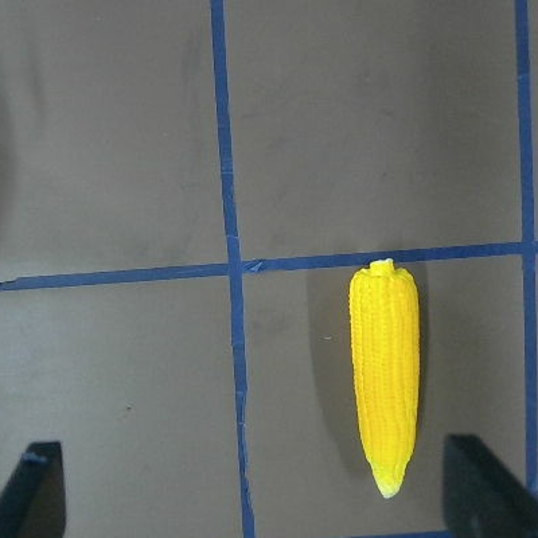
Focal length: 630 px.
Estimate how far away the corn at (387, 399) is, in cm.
49.9
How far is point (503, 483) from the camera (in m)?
0.121
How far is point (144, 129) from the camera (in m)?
0.488
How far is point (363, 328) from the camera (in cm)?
46.5
